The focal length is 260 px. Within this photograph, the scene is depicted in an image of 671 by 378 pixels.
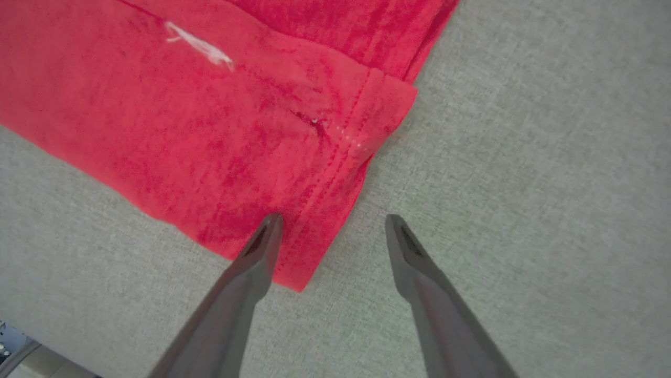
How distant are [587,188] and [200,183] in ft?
0.529

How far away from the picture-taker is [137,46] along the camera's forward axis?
0.312 feet

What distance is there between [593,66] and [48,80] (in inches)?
8.64

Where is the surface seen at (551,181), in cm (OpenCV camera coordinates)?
(9.0, -0.3, 10.3)

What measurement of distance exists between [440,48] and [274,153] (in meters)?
0.075

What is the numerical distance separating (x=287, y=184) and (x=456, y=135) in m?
0.070

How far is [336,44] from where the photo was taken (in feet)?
0.306

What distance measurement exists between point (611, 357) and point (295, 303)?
0.529 ft

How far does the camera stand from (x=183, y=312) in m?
0.127

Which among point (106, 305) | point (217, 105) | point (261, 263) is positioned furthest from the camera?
point (106, 305)

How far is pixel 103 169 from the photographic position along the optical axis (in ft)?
0.350

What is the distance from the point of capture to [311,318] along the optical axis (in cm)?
12.2

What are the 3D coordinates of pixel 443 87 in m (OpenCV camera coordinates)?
(0.042, -0.039, 0.099)

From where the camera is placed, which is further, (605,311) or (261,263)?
(605,311)

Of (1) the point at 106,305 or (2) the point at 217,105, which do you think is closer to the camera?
(2) the point at 217,105

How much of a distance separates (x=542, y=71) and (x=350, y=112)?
0.255ft

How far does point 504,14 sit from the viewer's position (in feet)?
0.311

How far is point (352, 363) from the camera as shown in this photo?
128 mm

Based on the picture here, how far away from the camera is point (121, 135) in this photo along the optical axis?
10.3 centimetres

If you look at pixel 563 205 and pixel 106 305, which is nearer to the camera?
pixel 563 205

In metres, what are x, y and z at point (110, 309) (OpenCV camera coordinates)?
(-0.118, 0.064, 0.131)

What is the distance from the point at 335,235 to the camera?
0.108 metres

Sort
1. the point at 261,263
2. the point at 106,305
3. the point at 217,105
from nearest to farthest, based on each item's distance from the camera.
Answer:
the point at 261,263
the point at 217,105
the point at 106,305
